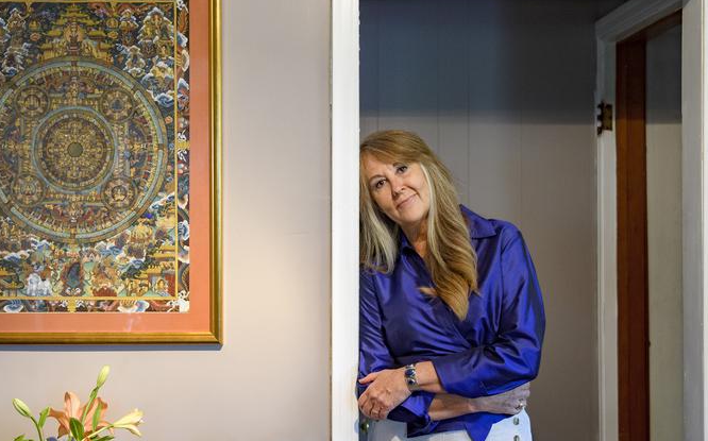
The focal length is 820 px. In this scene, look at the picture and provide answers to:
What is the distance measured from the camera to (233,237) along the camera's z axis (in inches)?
76.3

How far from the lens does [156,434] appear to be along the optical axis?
1.95 m

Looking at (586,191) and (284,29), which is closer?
(284,29)

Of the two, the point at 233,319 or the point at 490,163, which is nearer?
the point at 233,319

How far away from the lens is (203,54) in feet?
6.24

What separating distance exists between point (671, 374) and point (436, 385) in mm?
1170

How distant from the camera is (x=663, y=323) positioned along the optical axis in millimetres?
2772

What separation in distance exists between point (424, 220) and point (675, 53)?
1204mm

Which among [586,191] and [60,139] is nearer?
[60,139]

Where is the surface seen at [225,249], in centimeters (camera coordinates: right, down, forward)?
(-30, 7, 194)

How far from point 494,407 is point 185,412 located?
766 millimetres

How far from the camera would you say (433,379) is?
6.52ft

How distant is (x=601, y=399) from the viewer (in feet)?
9.42

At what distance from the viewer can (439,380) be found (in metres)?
1.99

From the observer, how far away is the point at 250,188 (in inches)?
76.2

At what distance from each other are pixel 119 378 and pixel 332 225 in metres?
0.62

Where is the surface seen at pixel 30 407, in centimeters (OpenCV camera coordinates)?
(-77, 45, 195)

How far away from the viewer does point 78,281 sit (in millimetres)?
1926

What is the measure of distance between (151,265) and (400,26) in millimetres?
1395

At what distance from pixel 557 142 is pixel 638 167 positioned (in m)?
0.28

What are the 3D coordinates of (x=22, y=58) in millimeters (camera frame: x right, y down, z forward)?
(-786, -383, 1910)
